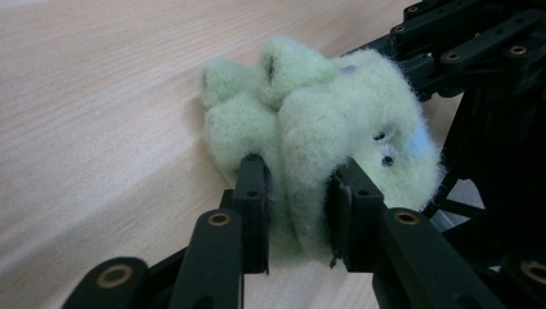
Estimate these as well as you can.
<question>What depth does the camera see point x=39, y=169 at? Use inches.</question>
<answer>3.5 in</answer>
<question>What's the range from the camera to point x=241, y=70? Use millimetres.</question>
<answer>107 mm</answer>
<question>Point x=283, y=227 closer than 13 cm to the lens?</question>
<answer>yes</answer>
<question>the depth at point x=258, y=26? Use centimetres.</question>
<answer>16.8 cm</answer>
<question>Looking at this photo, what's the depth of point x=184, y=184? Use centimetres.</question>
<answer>10.8 cm</answer>
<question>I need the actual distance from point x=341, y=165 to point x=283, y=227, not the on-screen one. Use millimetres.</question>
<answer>28 mm</answer>
